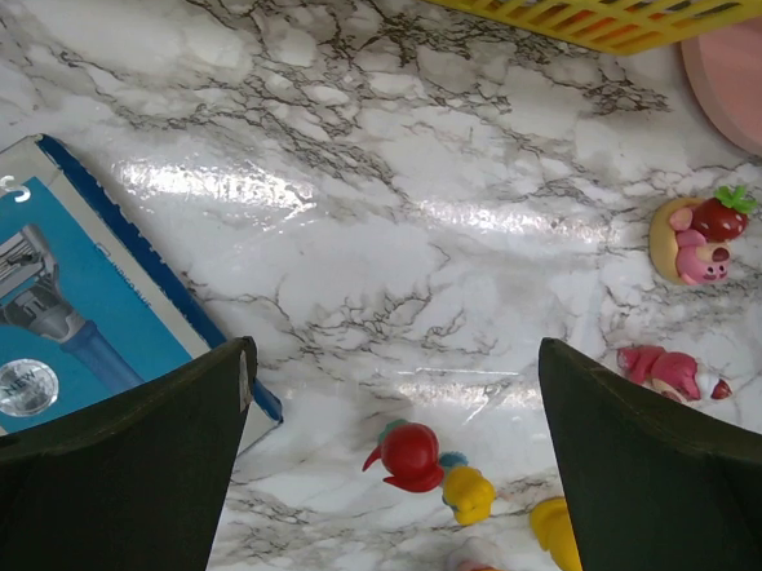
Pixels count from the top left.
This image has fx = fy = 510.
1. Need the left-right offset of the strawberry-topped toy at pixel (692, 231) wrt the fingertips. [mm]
right 188
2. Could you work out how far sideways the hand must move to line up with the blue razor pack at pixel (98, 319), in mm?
left 156
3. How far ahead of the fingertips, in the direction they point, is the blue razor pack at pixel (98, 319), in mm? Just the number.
70
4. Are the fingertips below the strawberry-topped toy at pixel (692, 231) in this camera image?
yes
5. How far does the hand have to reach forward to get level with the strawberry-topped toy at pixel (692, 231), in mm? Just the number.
158
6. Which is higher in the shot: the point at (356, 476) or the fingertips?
the fingertips
